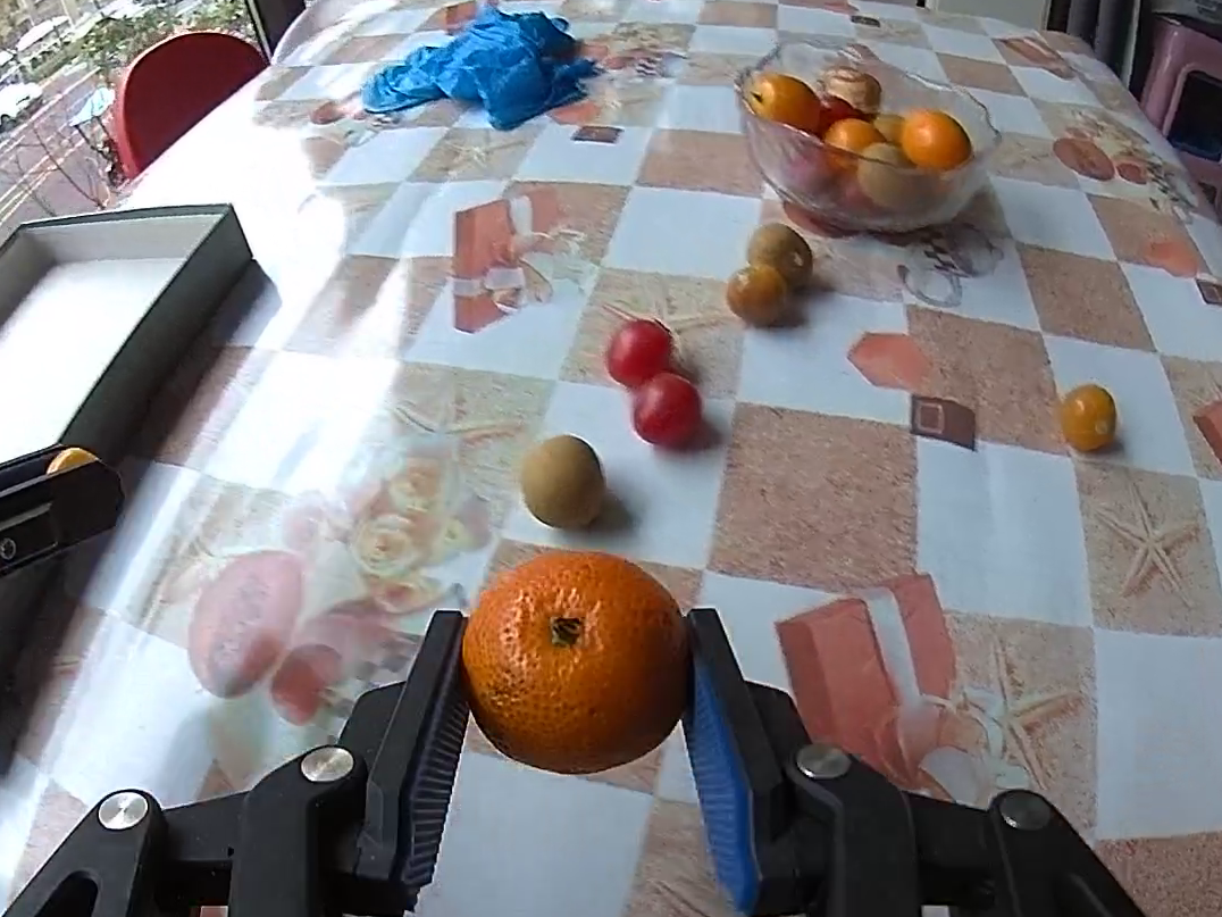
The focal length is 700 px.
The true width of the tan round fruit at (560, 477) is 24 mm.
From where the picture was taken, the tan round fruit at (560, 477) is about 198 mm away.
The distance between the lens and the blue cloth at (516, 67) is 383 mm.
